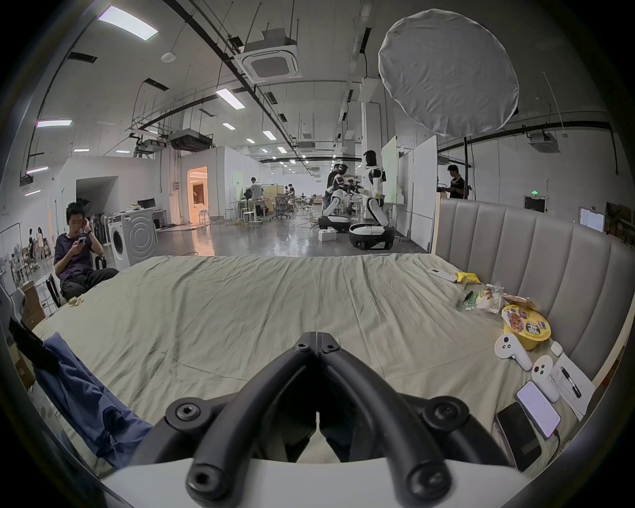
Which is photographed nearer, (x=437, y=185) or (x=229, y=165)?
(x=437, y=185)

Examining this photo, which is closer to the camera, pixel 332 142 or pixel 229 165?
pixel 229 165

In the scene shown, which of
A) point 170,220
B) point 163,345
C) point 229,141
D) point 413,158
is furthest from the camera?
point 229,141

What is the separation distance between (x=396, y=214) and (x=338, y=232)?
4.726ft

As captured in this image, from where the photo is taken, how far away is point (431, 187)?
7.523 feet

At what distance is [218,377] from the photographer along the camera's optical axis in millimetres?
287

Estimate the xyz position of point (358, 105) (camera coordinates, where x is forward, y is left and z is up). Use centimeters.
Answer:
(524.2, -144.9, 532.6)

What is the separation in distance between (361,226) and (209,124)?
23.539ft

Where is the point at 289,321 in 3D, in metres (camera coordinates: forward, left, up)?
(0.483, 0.076, -0.182)

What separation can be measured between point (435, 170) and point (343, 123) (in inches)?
222.47

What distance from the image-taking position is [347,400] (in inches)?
2.40

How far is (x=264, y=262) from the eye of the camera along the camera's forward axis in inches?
36.79

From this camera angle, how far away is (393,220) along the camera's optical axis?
4.13m

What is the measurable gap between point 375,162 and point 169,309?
9.947 feet

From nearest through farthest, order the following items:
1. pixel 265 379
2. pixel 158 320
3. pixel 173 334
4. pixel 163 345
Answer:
pixel 265 379 < pixel 163 345 < pixel 173 334 < pixel 158 320

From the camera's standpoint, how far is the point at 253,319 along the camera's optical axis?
0.48m

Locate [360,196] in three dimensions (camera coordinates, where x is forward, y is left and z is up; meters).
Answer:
(2.591, -0.625, 0.839)

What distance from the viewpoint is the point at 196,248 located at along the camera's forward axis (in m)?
3.28

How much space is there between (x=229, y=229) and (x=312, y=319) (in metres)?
5.25

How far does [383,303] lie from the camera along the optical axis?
0.56 m

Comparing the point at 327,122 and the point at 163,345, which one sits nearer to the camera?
the point at 163,345

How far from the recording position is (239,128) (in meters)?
6.04

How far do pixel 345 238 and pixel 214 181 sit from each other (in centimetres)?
565.7
